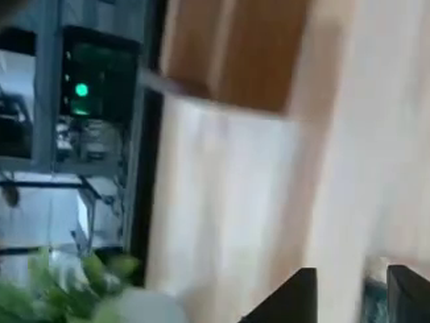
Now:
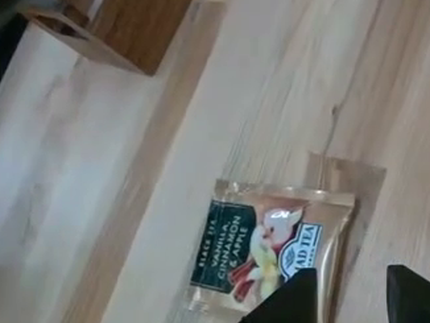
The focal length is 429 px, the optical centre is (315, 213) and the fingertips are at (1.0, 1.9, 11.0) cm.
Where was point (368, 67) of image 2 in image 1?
out of view
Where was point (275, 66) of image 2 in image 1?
[411, 109]
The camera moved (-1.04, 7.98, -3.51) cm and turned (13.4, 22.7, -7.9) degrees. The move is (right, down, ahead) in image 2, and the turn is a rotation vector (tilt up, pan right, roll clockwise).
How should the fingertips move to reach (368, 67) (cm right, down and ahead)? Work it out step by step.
Same point in image 1: out of view, so can't triangulate
Depth ≈ 20.3 cm
Right of the camera = (x - centre x) * depth / focal length = (368 - 315) * 20.3 / 429 = 2.5 cm
Down from the camera = (y - centre y) * depth / focal length = (67 - 213) * 20.3 / 429 = -6.9 cm
From the fingertips = (right, down, depth) - fingertips = (2.5, -6.9, 20.3) - (1.0, 1.9, 11.0) = (1.5, -8.8, 9.3) cm
Between the fingers? no
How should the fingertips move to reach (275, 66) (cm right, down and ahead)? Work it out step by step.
Same point in image 1: (411, 109)
Lens distortion: small
Corrected for the turn = (411, 109) rotated by (-13.4, -22.7, 7.9) degrees = (244, 215)
Parallax in y = 215 - 66 = 149 px
Pixels from centre = 215 - 213 = 2 px
Depth = (focal length * move down - pixels from centre * move ahead) / parallax = (429 * 7.98 - 2 * (-3.51)) / 149 = (3423.42 - (-7.02)) / 149 = 3430.44 / 149 = 23.0 cm
Right of the camera = (x - centre x) * depth / focal length = (275 - 315) * 23.0 / 429 = -2.1 cm
Down from the camera = (y - centre y) * depth / focal length = (66 - 213) * 23.0 / 429 = -7.9 cm
From the fingertips = (right, down, depth) - fingertips = (-2.1, -7.9, 23.0) - (1.0, 1.9, 11.0) = (-3.1, -9.8, 12.0) cm
Between the fingers? no
